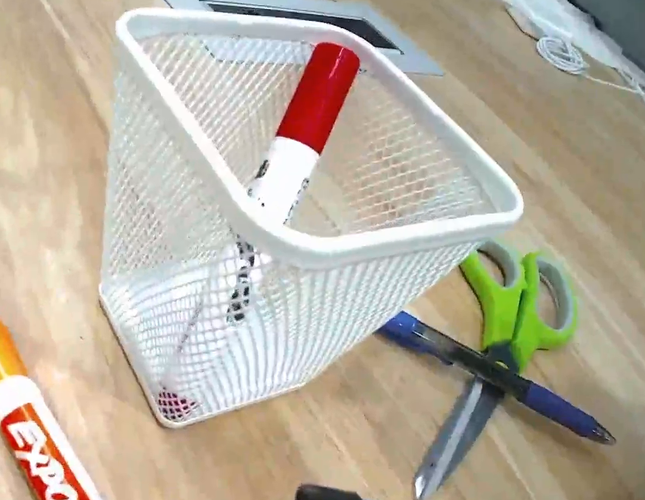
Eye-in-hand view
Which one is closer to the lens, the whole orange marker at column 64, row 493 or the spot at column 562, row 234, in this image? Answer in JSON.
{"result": "whole orange marker at column 64, row 493"}
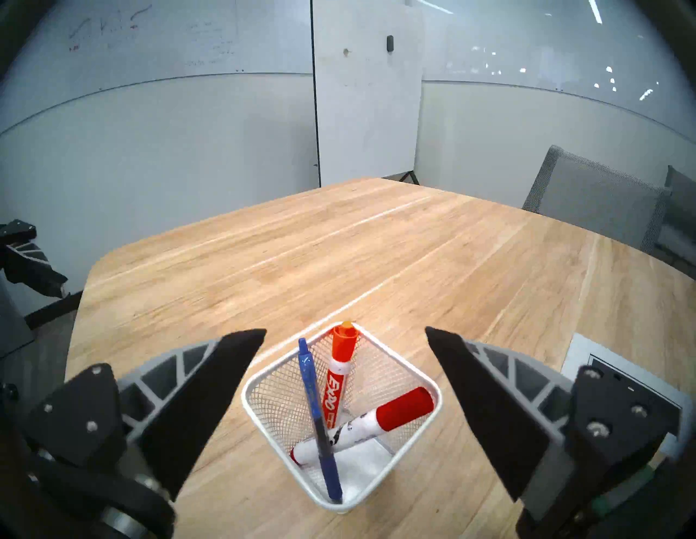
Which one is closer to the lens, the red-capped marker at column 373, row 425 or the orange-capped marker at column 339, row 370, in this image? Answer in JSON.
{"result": "red-capped marker"}
